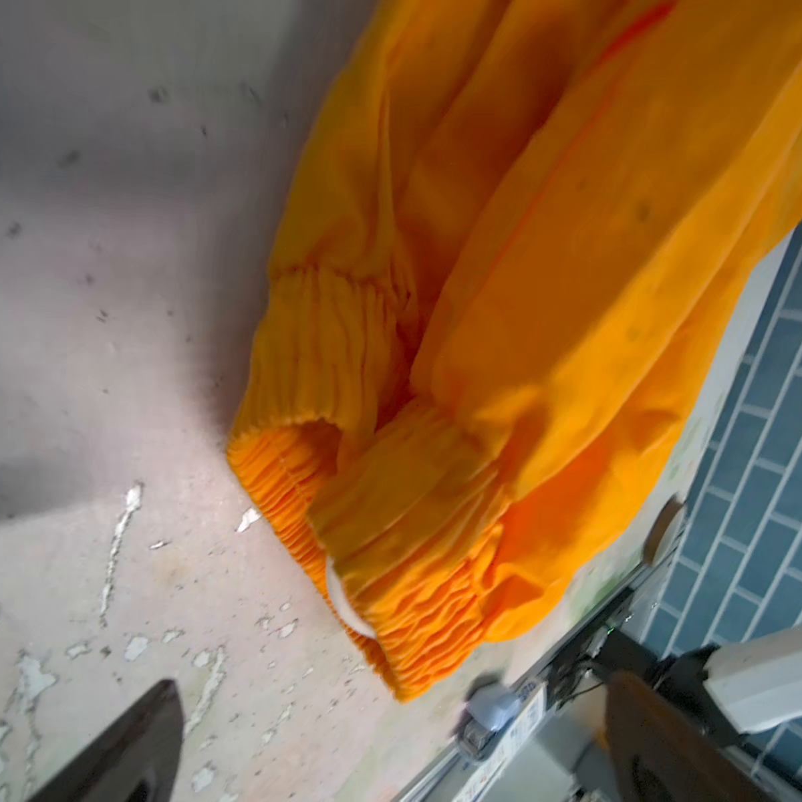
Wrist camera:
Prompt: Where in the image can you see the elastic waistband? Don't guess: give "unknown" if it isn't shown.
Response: (393, 555)

